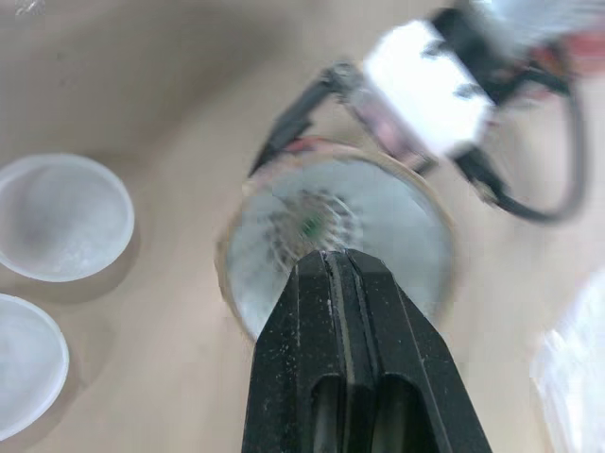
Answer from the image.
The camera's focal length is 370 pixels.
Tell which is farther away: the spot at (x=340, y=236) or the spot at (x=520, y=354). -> It's the spot at (x=520, y=354).
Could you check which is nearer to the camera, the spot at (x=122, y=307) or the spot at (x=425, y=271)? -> Looks like the spot at (x=425, y=271).
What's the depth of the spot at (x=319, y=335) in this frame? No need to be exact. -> It's 6 centimetres away.
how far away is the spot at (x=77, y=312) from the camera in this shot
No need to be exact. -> 19 centimetres.
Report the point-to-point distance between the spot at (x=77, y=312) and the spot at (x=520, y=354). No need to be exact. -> It's about 35 centimetres.
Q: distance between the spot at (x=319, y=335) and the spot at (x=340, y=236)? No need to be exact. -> Roughly 7 centimetres in a straight line.
